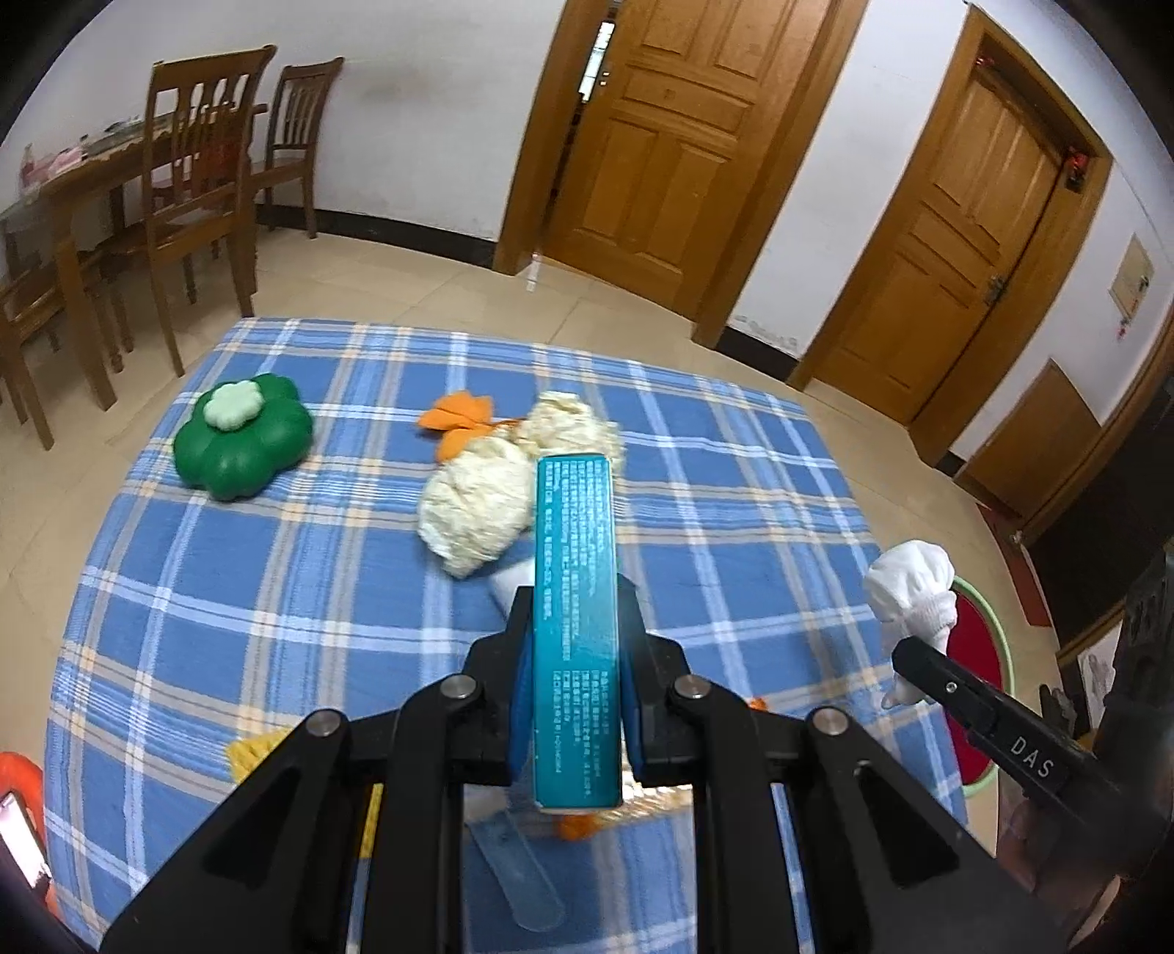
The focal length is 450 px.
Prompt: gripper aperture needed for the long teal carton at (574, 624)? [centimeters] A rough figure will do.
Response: 2 centimeters.

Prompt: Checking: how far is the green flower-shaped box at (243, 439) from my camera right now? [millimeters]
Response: 197 millimeters.

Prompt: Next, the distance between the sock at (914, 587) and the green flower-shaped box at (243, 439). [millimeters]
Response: 352 millimeters.

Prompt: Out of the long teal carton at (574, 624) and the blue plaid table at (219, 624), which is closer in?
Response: The long teal carton.

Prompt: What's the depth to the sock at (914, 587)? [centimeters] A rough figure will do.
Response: 17 centimeters.

